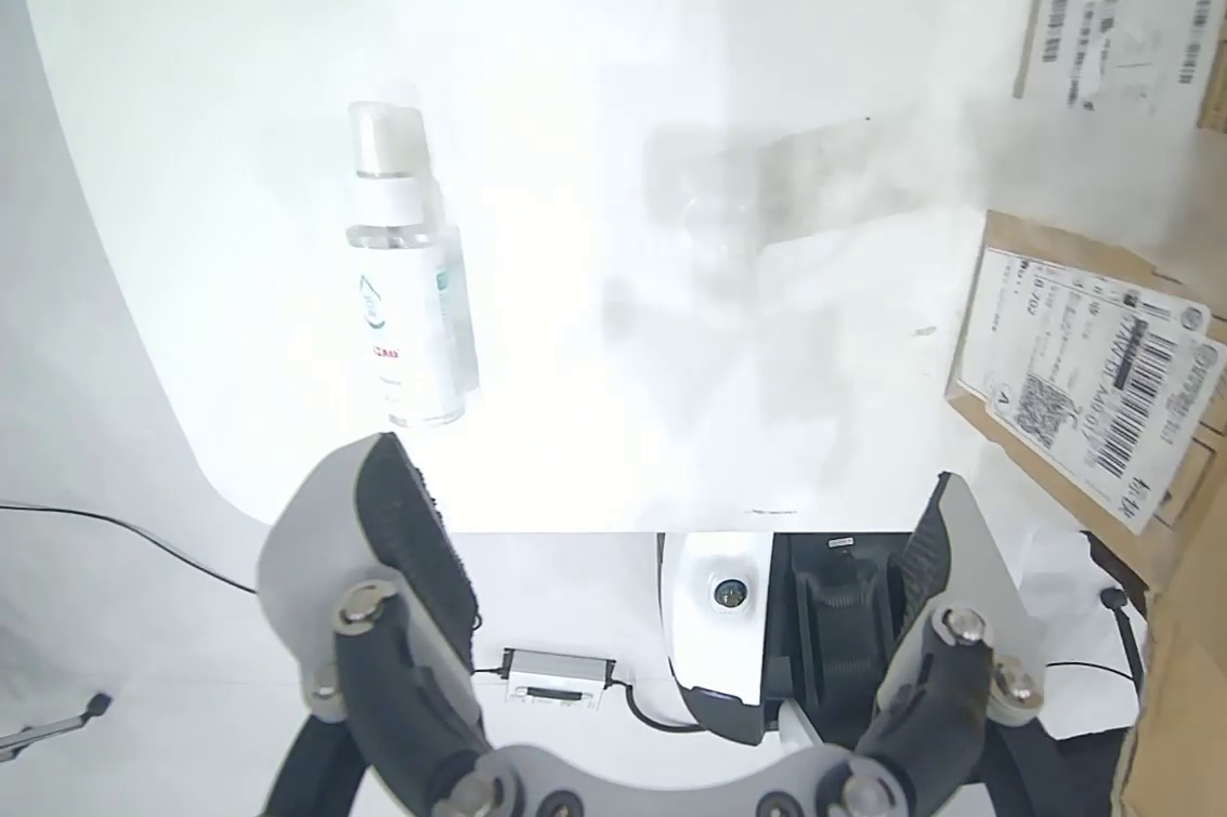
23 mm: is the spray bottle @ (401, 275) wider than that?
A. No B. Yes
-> B.
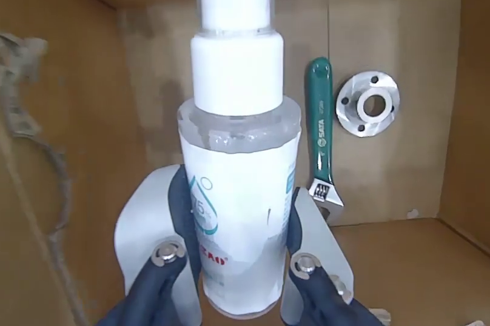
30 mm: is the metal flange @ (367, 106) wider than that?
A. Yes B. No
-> A.
